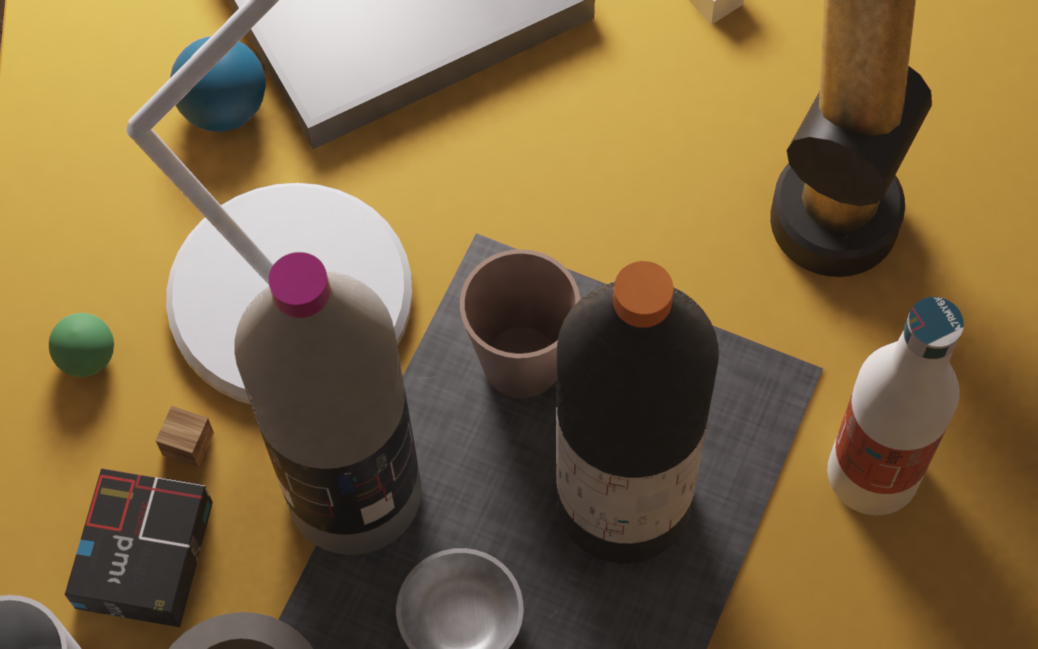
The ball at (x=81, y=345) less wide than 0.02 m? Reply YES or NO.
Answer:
NO
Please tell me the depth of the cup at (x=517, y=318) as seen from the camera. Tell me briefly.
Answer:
The camera is 1.3 m from the cup at (x=517, y=318).
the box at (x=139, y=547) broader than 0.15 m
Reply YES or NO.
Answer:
NO
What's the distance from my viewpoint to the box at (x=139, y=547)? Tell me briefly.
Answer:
Roughly 1.2 m from the viewpoint.
